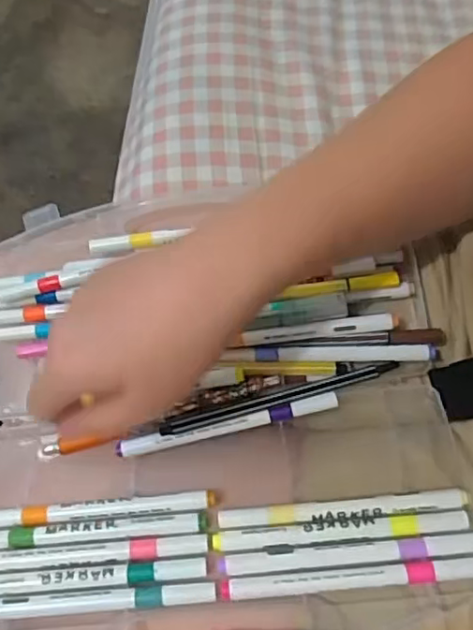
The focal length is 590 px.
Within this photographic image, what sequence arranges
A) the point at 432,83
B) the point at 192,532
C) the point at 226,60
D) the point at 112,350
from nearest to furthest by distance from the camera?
the point at 112,350 → the point at 432,83 → the point at 192,532 → the point at 226,60

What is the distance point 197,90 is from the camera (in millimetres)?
561

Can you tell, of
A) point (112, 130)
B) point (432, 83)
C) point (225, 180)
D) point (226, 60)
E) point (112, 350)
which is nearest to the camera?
point (112, 350)

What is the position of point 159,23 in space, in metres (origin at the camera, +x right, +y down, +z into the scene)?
(-0.082, -0.312, 0.614)

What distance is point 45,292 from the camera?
0.374 metres

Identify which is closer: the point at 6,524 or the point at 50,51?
the point at 6,524

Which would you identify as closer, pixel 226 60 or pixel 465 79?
pixel 465 79

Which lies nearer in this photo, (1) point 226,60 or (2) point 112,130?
(1) point 226,60

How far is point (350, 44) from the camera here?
1.997 ft

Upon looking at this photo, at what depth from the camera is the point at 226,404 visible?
1.146 feet

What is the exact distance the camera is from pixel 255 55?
1.893ft

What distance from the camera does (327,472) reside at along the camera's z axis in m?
0.345

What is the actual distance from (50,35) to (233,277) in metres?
1.023

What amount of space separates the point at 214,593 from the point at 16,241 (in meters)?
0.248

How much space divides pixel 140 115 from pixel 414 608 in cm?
48.0

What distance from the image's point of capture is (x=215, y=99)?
55.6 cm

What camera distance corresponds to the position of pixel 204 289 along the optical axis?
259mm

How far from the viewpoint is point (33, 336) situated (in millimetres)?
375

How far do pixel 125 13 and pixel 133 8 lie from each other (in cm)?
2.4

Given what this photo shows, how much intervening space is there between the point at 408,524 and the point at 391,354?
0.312ft

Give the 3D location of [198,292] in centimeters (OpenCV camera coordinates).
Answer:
(-1.7, -1.0, 26.0)

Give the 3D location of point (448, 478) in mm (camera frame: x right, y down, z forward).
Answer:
(118, 91, 336)

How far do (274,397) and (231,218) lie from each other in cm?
13.1
